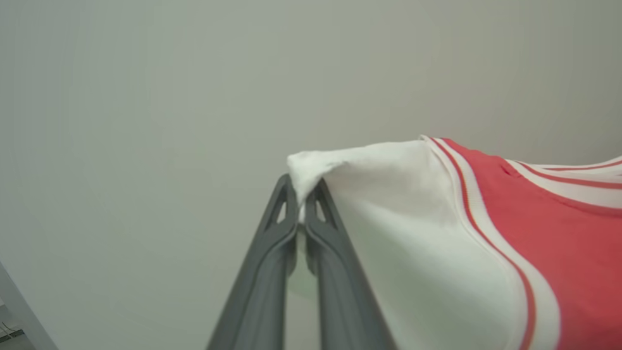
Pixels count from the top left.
The 3D distance between the spot at pixel 557,83 and the spot at pixel 586,31 comes to 7.3 centimetres.
Of the spot at pixel 319,54 and the spot at pixel 557,83, the one farther from the camera is the spot at pixel 557,83.
The camera depth at the spot at pixel 586,31 is 39.5 centimetres.
